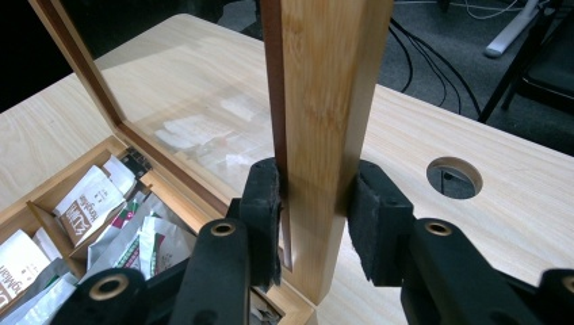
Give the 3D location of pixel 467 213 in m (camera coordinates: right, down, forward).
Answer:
(0.162, 0.046, 0.262)

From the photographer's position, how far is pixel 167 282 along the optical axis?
0.214 ft

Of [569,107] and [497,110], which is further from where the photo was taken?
[497,110]

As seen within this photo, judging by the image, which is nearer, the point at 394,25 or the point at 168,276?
the point at 168,276

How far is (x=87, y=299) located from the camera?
0.053 m

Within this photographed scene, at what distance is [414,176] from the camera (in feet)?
0.952

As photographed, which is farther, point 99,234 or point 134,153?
point 134,153

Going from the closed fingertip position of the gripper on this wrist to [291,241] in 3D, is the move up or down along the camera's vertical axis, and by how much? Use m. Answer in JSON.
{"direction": "down", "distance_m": 0.028}

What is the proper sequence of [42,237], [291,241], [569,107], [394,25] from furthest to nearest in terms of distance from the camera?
[394,25] → [569,107] → [42,237] → [291,241]

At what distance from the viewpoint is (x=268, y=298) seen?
0.551 ft

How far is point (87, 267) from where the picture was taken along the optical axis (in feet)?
0.621

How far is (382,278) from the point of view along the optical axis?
0.258 ft

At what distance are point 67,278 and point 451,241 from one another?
0.688ft

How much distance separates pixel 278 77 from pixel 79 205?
0.776 feet

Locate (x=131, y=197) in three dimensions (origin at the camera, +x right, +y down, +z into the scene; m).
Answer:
(-0.123, 0.028, 0.233)

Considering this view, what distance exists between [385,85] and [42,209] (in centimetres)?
129.4

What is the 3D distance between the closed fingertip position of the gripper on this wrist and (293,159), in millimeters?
28

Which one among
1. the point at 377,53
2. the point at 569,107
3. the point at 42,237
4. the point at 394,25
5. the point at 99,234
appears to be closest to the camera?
the point at 377,53

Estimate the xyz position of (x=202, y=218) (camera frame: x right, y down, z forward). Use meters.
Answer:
(-0.058, 0.039, 0.202)

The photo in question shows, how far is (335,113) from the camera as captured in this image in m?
0.068

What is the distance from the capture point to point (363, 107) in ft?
0.232

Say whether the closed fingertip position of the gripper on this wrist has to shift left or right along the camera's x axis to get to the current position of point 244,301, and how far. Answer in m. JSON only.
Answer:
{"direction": "left", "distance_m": 0.016}

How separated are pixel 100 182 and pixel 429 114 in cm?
34.1

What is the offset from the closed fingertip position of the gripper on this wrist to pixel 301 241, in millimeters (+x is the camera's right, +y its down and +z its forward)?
(-3, 26, 8)

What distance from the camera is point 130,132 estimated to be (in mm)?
255

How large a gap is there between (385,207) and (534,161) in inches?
12.04

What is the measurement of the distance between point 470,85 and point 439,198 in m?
1.205
